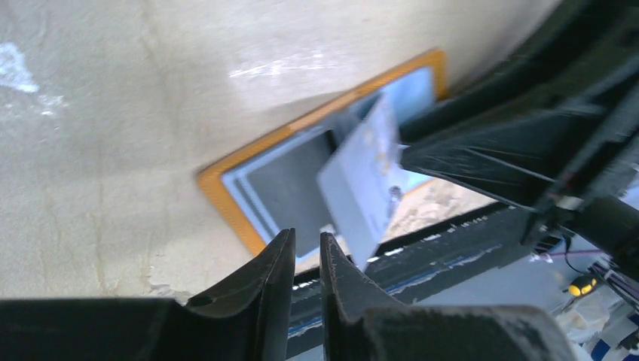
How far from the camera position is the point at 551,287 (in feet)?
2.105

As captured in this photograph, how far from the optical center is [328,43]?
16.0 cm

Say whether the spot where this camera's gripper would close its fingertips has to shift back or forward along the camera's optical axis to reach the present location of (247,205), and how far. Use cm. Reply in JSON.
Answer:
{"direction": "forward", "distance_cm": 4.1}

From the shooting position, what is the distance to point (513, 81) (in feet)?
0.580

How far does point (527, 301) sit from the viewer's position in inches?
24.57

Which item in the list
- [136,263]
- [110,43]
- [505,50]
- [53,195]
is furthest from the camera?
[505,50]

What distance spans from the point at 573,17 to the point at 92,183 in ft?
0.800

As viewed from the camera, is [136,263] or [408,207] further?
[408,207]

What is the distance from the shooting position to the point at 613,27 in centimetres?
13.2

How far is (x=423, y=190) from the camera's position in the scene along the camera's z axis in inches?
10.64

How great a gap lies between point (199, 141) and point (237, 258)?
95mm

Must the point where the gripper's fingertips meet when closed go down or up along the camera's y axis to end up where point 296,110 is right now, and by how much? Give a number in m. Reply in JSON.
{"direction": "up", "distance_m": 0.064}

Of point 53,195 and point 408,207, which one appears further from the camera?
point 408,207

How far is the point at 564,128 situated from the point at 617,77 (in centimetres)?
3.3

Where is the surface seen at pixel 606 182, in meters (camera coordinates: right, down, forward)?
(0.142, -0.001, 0.161)

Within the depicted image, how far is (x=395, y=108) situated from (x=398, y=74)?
0.067ft

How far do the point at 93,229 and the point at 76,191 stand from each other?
2.5 cm

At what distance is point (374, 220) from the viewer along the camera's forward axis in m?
0.208

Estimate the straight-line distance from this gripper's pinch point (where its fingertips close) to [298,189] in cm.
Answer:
5.3

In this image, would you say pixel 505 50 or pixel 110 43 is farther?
pixel 505 50

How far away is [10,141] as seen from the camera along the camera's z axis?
12.7 centimetres

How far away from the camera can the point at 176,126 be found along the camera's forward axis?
15.2cm

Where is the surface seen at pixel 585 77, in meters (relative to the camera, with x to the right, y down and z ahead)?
(0.111, -0.045, 0.136)

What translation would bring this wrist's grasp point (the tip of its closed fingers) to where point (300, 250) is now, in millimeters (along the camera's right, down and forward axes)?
(-9, 24, 84)

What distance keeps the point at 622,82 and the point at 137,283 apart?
0.874 ft

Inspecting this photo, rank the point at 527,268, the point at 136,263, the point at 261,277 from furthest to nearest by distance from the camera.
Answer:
the point at 527,268 > the point at 136,263 > the point at 261,277

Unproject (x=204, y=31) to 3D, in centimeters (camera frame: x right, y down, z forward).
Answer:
(-5.0, -6.3, 13.4)
